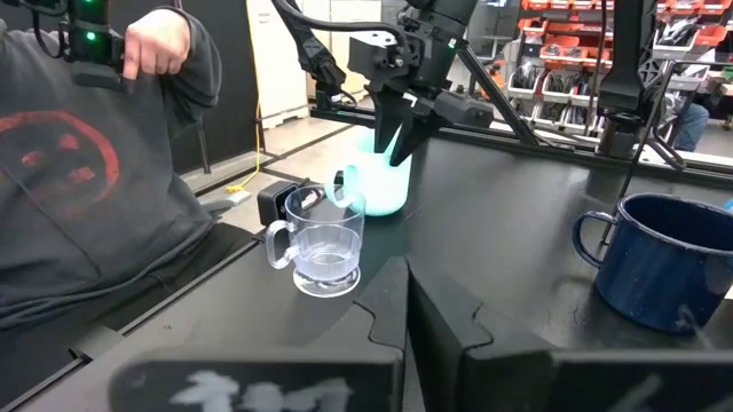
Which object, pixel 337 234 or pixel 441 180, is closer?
pixel 337 234

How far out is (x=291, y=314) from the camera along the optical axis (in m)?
0.329

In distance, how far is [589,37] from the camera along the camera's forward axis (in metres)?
1.891

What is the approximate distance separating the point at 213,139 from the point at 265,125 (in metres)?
0.649

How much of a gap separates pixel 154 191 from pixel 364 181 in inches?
19.15

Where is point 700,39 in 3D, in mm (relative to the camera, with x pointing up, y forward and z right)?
(742, 1627, 1470)

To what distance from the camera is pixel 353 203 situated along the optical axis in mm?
373

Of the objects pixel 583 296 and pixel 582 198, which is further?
pixel 582 198

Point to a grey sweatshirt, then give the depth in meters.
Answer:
[80, 172], 0.592 meters

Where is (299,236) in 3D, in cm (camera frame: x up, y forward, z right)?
(-2.5, 32.0, -6.0)

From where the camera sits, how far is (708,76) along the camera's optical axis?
1.736 meters

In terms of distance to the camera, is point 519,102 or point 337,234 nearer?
point 337,234

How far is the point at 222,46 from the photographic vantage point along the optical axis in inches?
96.78

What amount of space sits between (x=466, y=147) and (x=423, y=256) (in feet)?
1.228

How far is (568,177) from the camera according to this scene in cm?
59.7

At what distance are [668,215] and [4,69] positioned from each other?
82.0 cm

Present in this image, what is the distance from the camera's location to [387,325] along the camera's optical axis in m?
0.064

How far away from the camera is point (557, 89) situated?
199.7 centimetres
